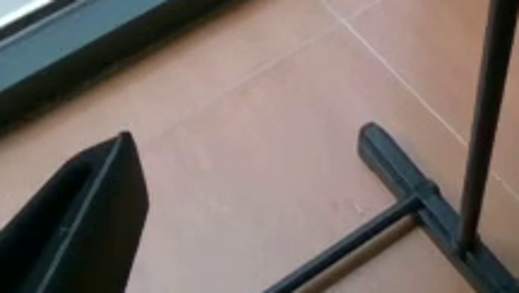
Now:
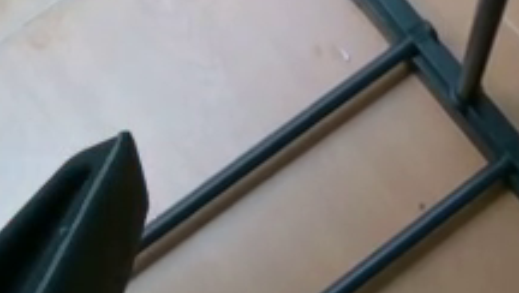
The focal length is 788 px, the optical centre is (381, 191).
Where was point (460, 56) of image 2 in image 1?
[457, 207]
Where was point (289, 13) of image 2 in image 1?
[310, 173]
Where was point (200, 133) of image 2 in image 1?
[226, 273]
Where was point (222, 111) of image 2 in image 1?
[247, 255]
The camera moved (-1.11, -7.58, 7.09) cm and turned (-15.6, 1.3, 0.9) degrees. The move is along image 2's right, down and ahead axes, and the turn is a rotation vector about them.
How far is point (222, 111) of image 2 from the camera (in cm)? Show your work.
In image 1: (247, 255)
Lens distortion: small
Without the rotation = (247, 255) rotated by (15.6, -1.3, -0.9) degrees = (226, 41)
Parallax in y = 41 − 111 = -70 px
Pixels from centre = 41 − 191 = -150 px
Depth = (focal length × move down − pixels from centre × move ahead) ÷ parallax = (788 × (-7.58) − (-150) × 7.09) ÷ (-70) = (-5973.04 − (-1063.5)) ÷ (-70) = -4909.54 ÷ (-70) = 70.1 cm
